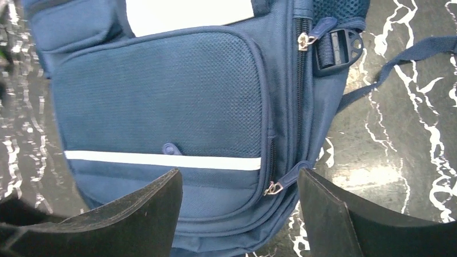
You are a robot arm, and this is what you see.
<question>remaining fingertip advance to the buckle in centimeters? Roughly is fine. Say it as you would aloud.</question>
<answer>ten centimetres</answer>
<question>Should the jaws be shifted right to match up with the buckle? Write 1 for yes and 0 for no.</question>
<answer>1</answer>
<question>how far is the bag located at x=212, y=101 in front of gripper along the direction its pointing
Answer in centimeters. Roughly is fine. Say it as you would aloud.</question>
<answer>six centimetres</answer>
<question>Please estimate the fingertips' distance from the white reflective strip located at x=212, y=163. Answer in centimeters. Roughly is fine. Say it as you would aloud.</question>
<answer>five centimetres</answer>
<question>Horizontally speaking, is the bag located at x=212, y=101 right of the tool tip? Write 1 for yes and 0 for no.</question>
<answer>0</answer>
